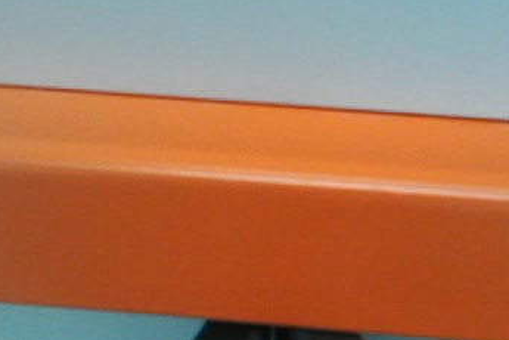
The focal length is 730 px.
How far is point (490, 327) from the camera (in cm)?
9.1
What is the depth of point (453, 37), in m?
0.102
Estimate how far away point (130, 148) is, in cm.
9.5
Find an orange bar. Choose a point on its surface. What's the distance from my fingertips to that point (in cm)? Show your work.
Where the fingertips would meet: at (279, 320), depth ≈ 12.0 cm
Orange bar: at (275, 234), depth ≈ 9.0 cm
Forward = object depth − fingertip depth = 9.0 − 12.0 = -3.0 cm
Right of the fingertips ≈ -0.1 cm
Down from the fingertips ≈ -1.8 cm
Distance = √(forward² + right² + down²) = √((-3.0)² + (-0.1)² + (-1.8)²) = 3.5 cm
